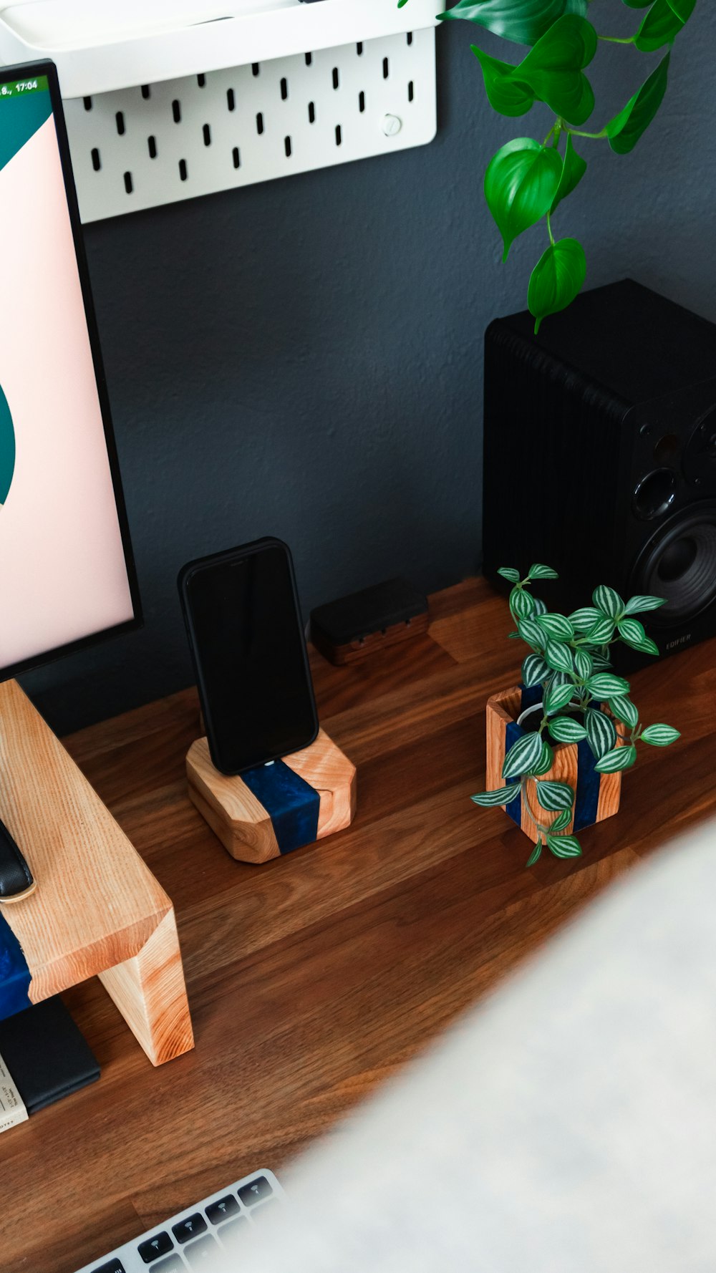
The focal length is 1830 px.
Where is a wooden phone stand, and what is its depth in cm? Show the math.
Location: (274, 800)
Opposite edges: (196, 806), (354, 792)
Apparent size = sqrt((354 - 196)^2 + (806 - 792)^2) = 159 px
True size ≈ 10.1 cm
Distance from the camera = focal length * true size / apparent size = 1830 * 10.1 / 159 = 116.2 cm
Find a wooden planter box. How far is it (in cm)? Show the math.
Location: (562, 770)
Opposite edges: (487, 717), (601, 819)
Apparent size = sqrt((601 - 487)^2 + (819 - 717)^2) = 153 px
True size ≈ 9.7 cm
Distance from the camera = focal length * true size / apparent size = 1830 * 9.7 / 153 = 116.0 cm
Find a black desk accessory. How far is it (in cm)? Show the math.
Location: (369, 620)
Opposite edges: (312, 641), (427, 600)
Apparent size = sqrt((427 - 312)^2 + (641 - 600)^2) = 122 px
True size ≈ 8.9 cm
Distance from the camera = focal length * true size / apparent size = 1830 * 8.9 / 122 = 133.5 cm
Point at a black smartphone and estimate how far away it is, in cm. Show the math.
Location: (250, 654)
Opposite edges: (235, 549), (263, 762)
Apparent size = sqrt((263 - 235)^2 + (762 - 549)^2) = 215 px
True size ≈ 13.6 cm
Distance from the camera = focal length * true size / apparent size = 1830 * 13.6 / 215 = 115.8 cm
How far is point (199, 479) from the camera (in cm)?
128.5
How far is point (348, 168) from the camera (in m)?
1.23
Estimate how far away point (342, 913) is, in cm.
113.3
